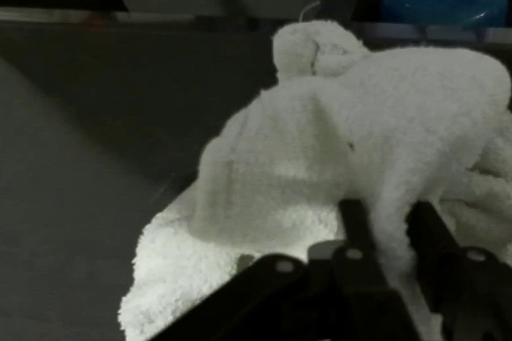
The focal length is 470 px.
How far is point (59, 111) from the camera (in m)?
0.21
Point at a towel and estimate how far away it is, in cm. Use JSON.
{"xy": [383, 127], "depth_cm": 15.1}
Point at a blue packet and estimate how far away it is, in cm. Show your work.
Pixel: (464, 11)
Edges: (379, 13), (506, 9)
Apparent span = sqrt((506 - 379)^2 + (13 - 9)^2) = 127 px
Actual span ≈ 11.3 cm
Distance = focal length * actual span / apparent span = 470 * 11.3 / 127 = 41.8 cm
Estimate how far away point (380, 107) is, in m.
0.15
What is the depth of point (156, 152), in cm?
21.8
